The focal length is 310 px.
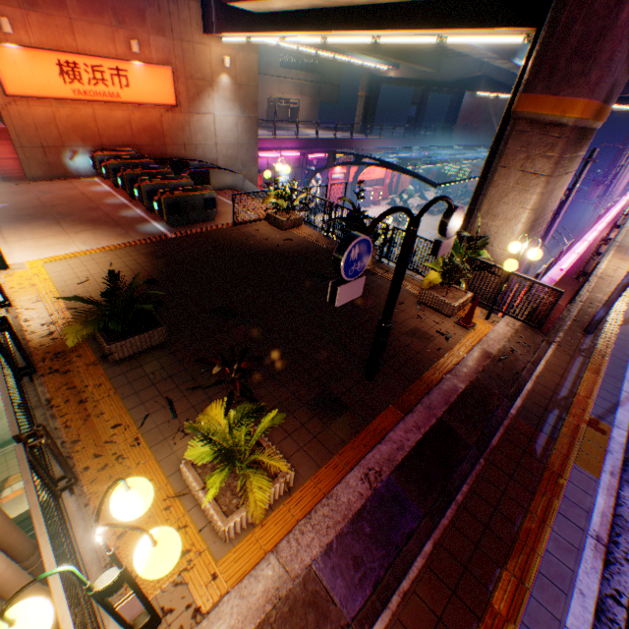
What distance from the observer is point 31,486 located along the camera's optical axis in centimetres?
301

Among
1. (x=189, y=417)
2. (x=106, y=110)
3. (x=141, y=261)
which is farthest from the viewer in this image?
(x=106, y=110)

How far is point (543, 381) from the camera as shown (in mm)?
6914

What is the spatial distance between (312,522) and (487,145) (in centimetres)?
5256

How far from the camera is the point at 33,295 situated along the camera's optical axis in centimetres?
725

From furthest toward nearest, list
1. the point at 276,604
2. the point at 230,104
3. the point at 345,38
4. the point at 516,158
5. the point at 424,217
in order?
the point at 424,217 → the point at 230,104 → the point at 345,38 → the point at 516,158 → the point at 276,604

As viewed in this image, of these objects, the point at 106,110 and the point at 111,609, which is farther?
the point at 106,110

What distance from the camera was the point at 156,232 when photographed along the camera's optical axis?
10.8m

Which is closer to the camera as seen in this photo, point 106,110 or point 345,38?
point 345,38

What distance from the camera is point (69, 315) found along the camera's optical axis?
680 cm

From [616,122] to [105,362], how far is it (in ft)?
332

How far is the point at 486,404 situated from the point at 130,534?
6029mm

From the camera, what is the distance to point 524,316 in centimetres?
862

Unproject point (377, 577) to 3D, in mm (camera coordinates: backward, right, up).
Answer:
(-3729, 752, -3117)

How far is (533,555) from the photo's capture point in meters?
4.14

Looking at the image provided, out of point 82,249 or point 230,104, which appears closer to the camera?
point 82,249

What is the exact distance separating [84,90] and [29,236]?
8265 mm

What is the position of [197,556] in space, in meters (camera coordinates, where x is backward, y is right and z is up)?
(-3.62, -1.35, -2.79)

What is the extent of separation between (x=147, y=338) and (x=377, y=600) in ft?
17.7

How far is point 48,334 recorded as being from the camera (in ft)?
20.6

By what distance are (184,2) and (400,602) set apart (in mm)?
22004

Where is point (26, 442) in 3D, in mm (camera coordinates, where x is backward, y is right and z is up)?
(-3520, -3228, -1435)

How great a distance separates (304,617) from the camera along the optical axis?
3314mm
